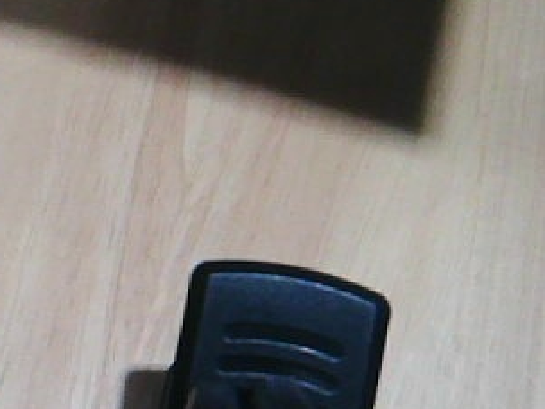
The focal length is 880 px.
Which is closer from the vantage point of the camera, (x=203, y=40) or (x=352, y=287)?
(x=352, y=287)

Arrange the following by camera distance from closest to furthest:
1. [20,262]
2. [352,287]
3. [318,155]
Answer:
[352,287]
[20,262]
[318,155]

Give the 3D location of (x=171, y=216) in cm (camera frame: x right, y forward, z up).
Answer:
(-2.6, 22.8, -0.3)

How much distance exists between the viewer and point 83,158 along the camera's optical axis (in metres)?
0.231

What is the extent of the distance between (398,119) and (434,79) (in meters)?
0.017

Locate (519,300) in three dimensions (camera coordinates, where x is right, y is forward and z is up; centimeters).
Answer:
(6.3, 23.1, -2.5)

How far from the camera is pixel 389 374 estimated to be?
219mm

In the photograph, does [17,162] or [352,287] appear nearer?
[352,287]

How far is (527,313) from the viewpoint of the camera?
230 millimetres

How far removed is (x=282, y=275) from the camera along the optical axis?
0.127 m

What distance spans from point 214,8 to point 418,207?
81 millimetres

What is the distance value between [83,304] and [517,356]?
0.355 feet

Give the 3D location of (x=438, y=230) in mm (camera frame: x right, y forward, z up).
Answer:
(43, 236, -7)

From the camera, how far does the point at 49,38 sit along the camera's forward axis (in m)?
0.244

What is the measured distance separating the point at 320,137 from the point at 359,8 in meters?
0.045

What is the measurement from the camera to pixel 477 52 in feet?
0.855

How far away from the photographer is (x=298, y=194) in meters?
0.235

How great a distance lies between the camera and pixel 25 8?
0.809 ft

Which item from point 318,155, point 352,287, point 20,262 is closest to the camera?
point 352,287

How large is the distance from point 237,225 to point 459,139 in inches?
2.65

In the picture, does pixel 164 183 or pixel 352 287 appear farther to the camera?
pixel 164 183

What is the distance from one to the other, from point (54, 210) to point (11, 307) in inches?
1.06

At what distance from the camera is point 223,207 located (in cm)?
23.1
